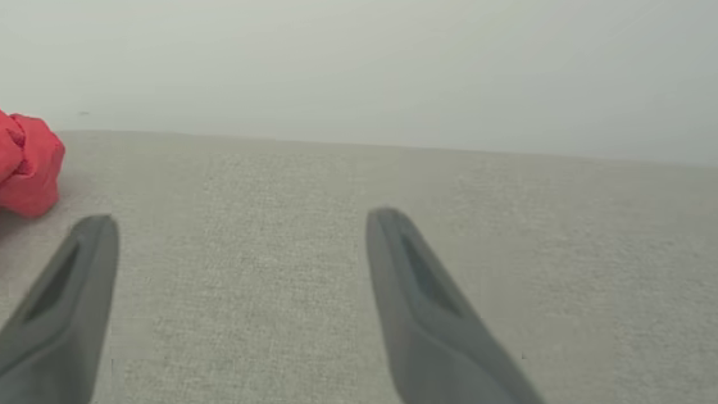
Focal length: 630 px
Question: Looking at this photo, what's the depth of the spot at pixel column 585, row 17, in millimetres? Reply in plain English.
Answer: The spot at pixel column 585, row 17 is at a depth of 638 millimeters.

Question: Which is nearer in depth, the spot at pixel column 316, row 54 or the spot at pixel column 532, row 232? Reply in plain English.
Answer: For the spot at pixel column 316, row 54 versus the spot at pixel column 532, row 232, closer to the camera is the spot at pixel column 532, row 232.

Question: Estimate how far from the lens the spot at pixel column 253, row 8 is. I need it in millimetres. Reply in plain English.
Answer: The spot at pixel column 253, row 8 has a depth from the camera of 641 millimeters.

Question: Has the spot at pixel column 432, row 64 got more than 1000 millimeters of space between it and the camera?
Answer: No

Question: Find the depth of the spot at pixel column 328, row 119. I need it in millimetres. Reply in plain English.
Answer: Along the camera's viewing axis, the spot at pixel column 328, row 119 is 696 millimeters out.

